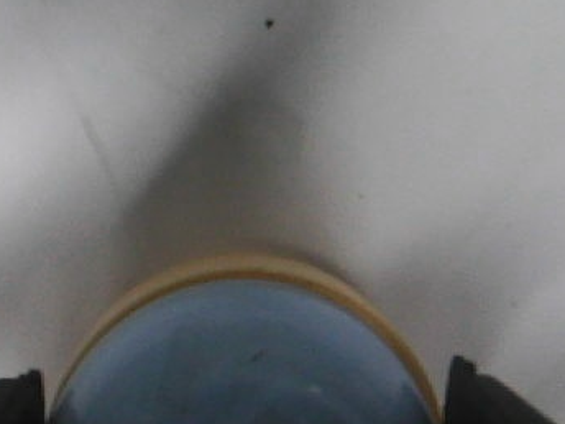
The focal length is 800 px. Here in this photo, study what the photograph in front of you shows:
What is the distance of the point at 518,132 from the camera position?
149 mm

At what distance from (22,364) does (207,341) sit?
0.050 m

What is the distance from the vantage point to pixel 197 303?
0.370 ft

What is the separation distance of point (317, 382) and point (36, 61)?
0.236ft

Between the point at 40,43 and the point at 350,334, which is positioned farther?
the point at 40,43

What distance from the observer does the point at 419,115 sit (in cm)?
14.6

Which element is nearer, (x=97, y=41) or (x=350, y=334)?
(x=350, y=334)

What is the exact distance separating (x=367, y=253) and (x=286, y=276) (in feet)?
0.074

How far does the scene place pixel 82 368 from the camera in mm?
114

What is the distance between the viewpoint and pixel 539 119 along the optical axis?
14.9cm

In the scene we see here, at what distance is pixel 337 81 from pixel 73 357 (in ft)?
0.221

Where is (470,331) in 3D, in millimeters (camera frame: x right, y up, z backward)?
(35, -22, -152)

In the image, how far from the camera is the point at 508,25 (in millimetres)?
146

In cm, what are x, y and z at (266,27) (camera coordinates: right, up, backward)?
(-0.3, 3.2, -14.0)

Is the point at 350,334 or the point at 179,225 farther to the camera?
the point at 179,225

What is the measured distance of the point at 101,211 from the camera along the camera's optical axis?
13.9cm

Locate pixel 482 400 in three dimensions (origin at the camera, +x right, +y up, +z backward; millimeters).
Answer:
(27, -25, -108)

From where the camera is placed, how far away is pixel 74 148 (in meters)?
0.137

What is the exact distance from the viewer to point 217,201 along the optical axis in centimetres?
14.2
